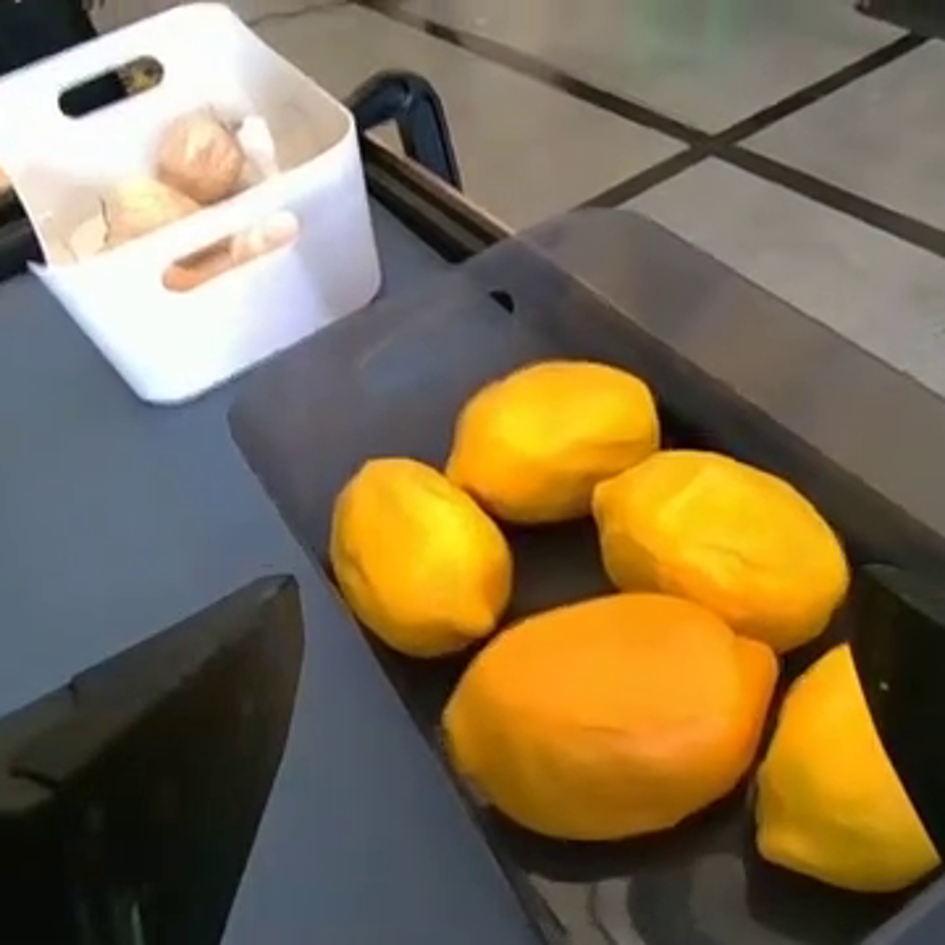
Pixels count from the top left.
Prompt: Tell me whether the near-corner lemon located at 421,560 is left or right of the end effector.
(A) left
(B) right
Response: (A)

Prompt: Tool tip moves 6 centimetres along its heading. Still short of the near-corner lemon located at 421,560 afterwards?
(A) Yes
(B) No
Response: (A)

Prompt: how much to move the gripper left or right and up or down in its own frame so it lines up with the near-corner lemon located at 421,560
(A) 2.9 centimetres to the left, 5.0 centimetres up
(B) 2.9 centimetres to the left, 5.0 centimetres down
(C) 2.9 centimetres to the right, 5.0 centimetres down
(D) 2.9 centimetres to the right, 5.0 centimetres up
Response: (B)

